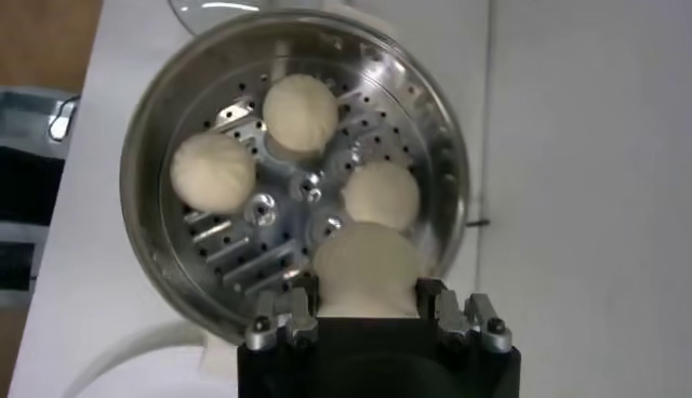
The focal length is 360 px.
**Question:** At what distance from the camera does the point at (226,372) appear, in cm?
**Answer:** Around 28.6 cm.

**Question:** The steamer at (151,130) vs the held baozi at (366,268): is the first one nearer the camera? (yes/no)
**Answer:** no

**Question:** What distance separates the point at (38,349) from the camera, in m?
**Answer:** That's 0.434 m.

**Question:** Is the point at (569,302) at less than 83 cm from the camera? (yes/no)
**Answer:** yes

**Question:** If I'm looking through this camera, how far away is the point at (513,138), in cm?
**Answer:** Roughly 51.4 cm.

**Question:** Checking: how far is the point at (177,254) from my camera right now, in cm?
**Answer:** Around 34.0 cm.

